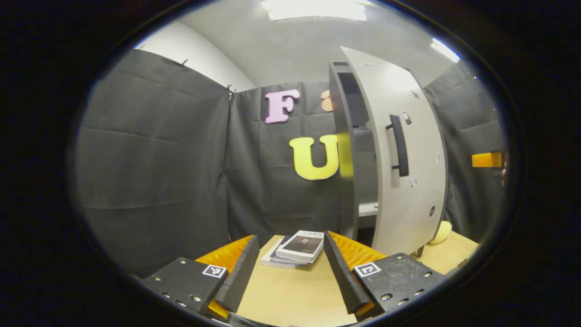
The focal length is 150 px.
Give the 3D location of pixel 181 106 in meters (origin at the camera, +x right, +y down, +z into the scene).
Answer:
(-0.742, -0.467, 0.719)

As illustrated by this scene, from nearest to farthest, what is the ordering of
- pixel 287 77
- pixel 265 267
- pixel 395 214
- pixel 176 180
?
1. pixel 395 214
2. pixel 265 267
3. pixel 176 180
4. pixel 287 77

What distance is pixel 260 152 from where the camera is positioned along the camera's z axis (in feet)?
3.461

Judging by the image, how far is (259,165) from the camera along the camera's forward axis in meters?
1.036

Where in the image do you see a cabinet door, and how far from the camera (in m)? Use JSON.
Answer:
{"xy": [408, 172], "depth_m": 0.309}

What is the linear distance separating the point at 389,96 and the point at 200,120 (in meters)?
1.124

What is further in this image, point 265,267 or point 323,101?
point 323,101

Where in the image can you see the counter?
(290, 294)

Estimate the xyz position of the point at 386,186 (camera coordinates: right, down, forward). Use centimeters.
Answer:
(27.0, 6.7, 33.8)

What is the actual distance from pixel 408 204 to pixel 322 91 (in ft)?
3.870

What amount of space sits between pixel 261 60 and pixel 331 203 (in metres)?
2.722

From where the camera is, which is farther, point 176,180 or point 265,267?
point 176,180

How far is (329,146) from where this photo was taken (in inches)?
38.02

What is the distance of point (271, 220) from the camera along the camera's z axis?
0.979 metres

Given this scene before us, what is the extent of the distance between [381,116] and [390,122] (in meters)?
0.034

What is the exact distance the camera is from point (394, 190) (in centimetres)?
32.9

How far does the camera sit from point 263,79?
2456mm

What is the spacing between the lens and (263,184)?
1.013 m

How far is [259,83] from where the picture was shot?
101.94 inches
